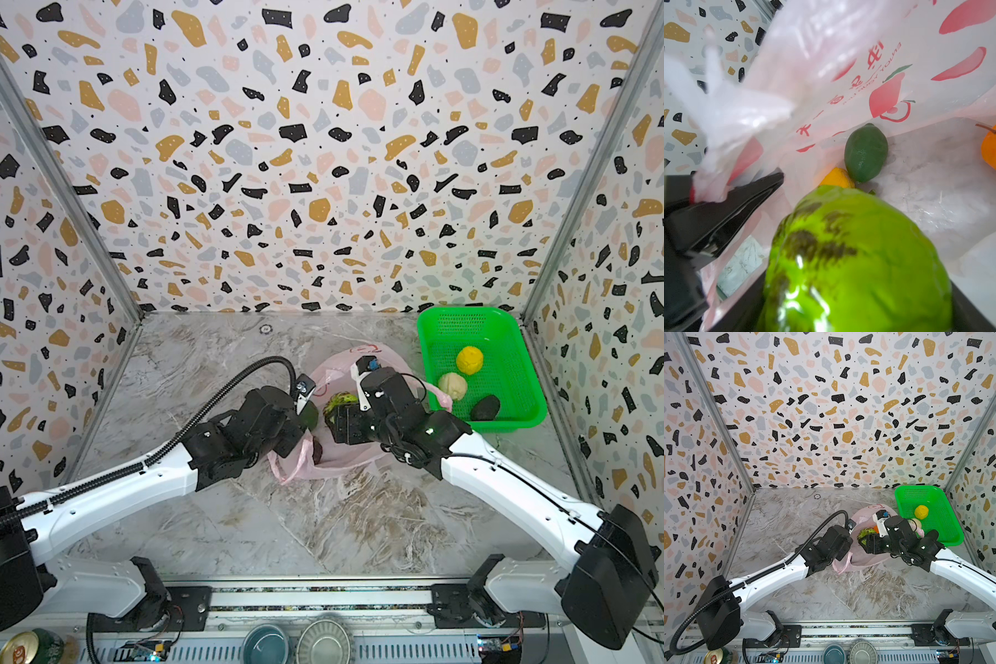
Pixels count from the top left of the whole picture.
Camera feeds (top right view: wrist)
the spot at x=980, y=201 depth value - 0.22 metres
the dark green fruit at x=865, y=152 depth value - 0.27 metres
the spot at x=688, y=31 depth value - 0.55 metres
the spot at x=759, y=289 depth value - 0.07 metres
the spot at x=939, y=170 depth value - 0.25 metres
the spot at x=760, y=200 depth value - 0.17 metres
